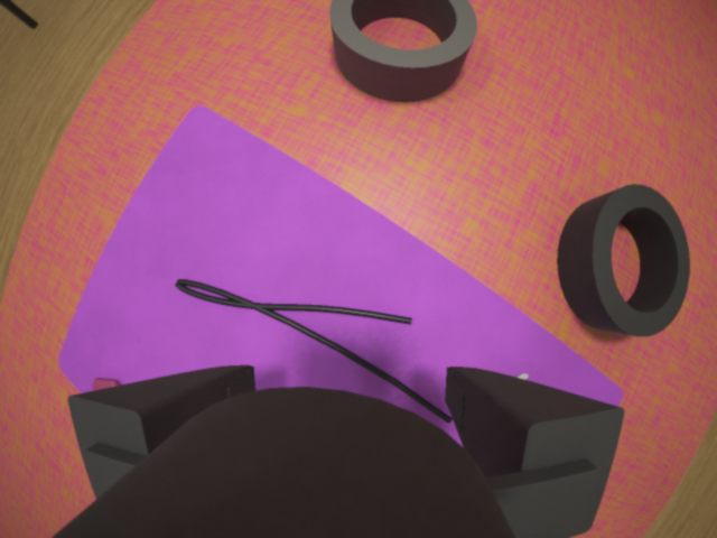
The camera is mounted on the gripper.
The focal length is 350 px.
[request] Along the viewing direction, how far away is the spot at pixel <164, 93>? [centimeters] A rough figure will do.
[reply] Around 25 centimetres.
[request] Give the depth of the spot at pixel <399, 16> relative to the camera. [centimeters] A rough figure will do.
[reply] The camera is 25 centimetres from the spot at pixel <399, 16>.
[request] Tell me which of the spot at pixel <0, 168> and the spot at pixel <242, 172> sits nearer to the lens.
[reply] The spot at pixel <242, 172> is the nearer one.
